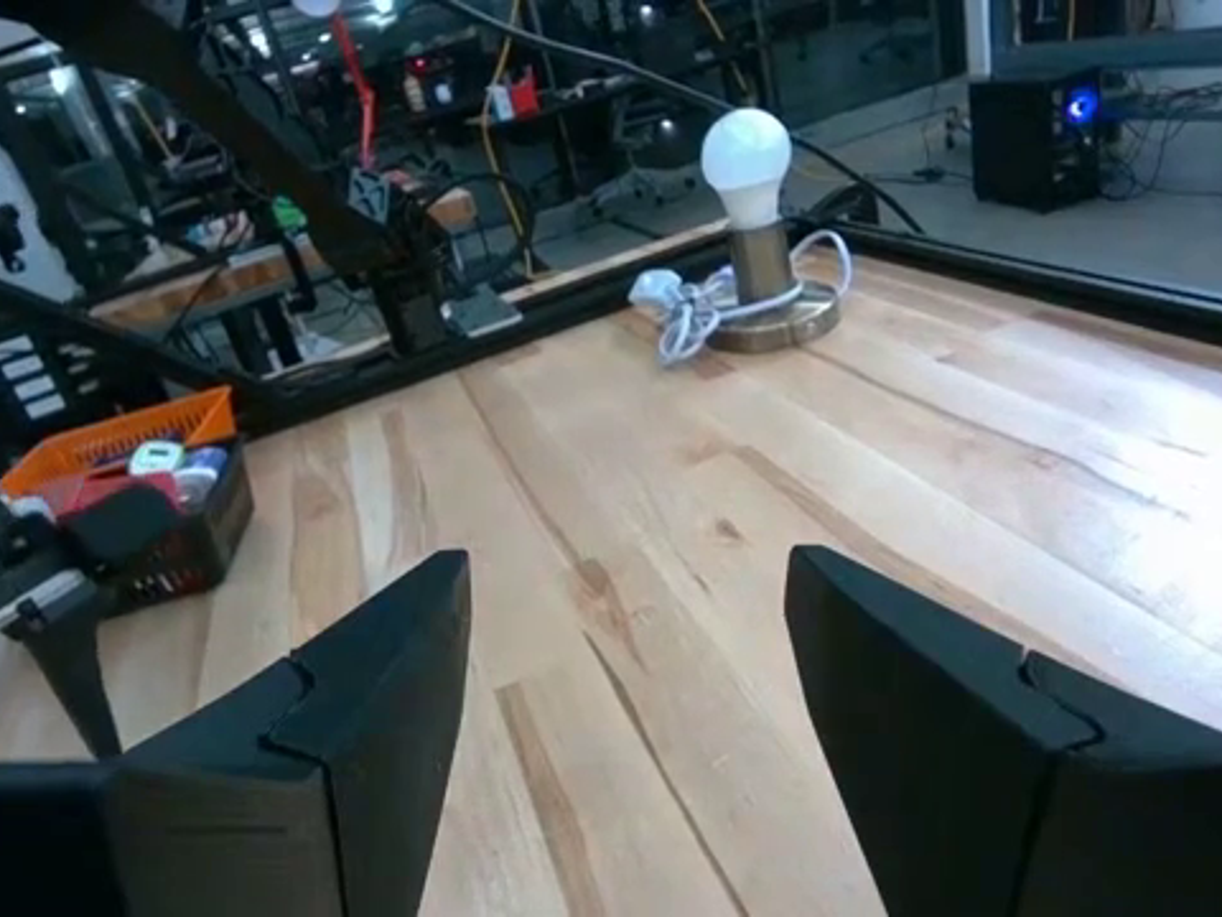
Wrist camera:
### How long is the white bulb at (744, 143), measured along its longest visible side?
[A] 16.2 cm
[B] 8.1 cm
B

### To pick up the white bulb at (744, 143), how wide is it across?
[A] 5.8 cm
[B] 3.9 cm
A

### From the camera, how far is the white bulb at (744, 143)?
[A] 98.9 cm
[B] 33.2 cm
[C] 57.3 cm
C

